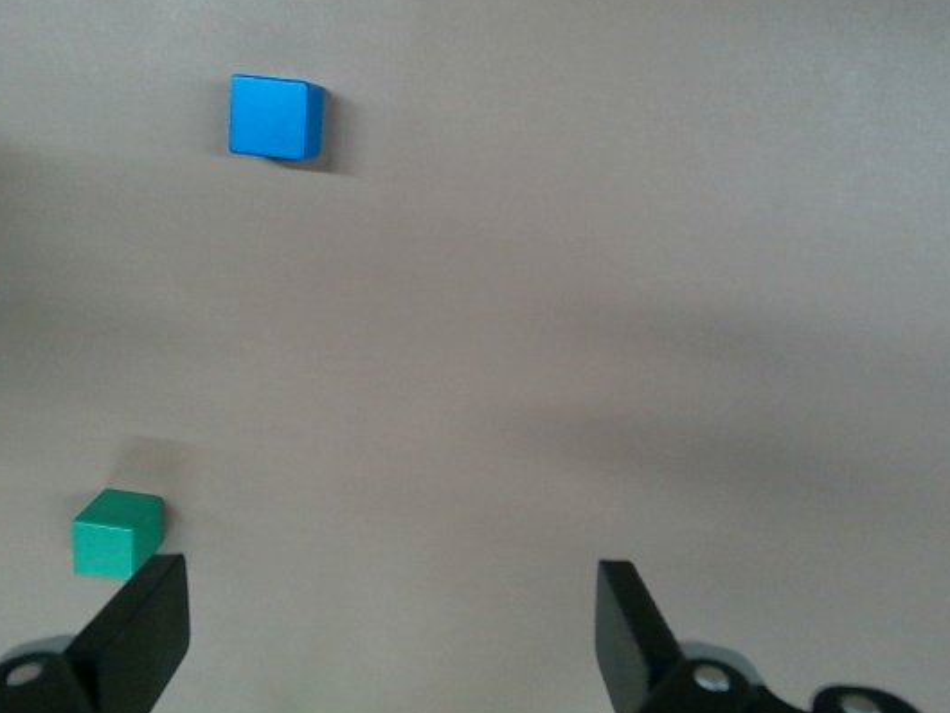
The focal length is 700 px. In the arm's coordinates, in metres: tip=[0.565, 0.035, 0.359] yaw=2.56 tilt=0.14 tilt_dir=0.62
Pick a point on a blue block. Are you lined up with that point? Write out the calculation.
Blue block: pixel (274, 112)
Going straight down, the gripper lands at: (449, 284)
Error right in the picture ≈ -0.108 m
Error up in the picture ≈ 0.122 m
Picture right, in the arm's axes = (cos(yaw), sin(yaw)) = (cos(2.56), sin(2.56)) = (-0.836, 0.549)
Picture up, in the arm's axes = (-sin(yaw), cos(yaw)) = (-0.549, -0.836)
Move = error right * picture right + error up * picture up = -0.108 * (-0.836, 0.549) + 0.122 * (-0.549, -0.836) = (0.023, -0.161) m
Goal = tip + move = (0.565, 0.035) + (0.023, -0.161) = (0.588, -0.126) m
Distance to move = sqrt(0.023^2 + (-0.161)^2) = 0.163 m
Lined up (within 0.02 m)? 0.163 >= 0.02, so no
